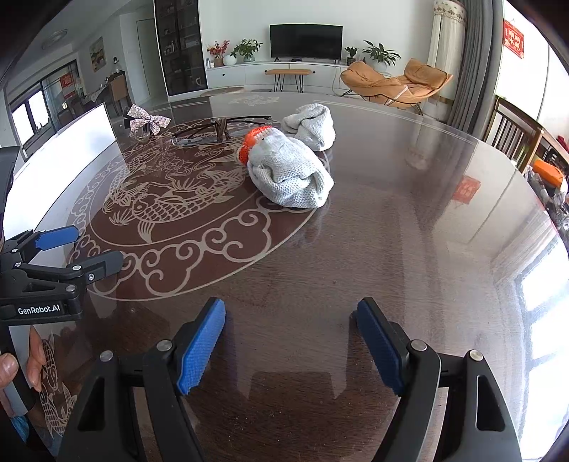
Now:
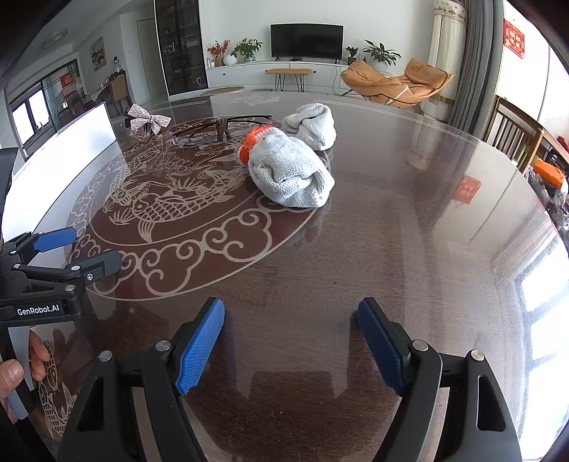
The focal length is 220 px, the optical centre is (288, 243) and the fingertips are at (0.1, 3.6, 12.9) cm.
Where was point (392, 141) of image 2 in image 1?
[391, 141]
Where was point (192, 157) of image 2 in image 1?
[191, 157]
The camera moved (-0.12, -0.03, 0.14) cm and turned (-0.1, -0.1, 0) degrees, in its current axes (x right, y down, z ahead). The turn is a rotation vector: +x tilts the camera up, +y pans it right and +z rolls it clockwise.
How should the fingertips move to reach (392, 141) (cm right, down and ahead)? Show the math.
Match in image 1: (391, 141)
Lens distortion: too large to triangulate
Estimated depth ~ 25.9 cm
Right of the camera ~ 14.7 cm
Down from the camera ~ -14.3 cm
Offset = (right, down, depth) - fingertips = (14.7, -14.3, 25.9) - (0.1, 3.6, 12.9) = (14.6, -17.9, 13.0) cm
Would the fingertips close on that exact spot? no
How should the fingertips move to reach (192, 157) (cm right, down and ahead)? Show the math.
Match in image 1: (191, 157)
Lens distortion: too large to triangulate
Estimated depth ~ 23.3 cm
Right of the camera ~ -11.6 cm
Down from the camera ~ -10.5 cm
Offset = (right, down, depth) - fingertips = (-11.6, -10.5, 23.3) - (0.1, 3.6, 12.9) = (-11.7, -14.1, 10.4) cm
Would the fingertips close on that exact spot? no
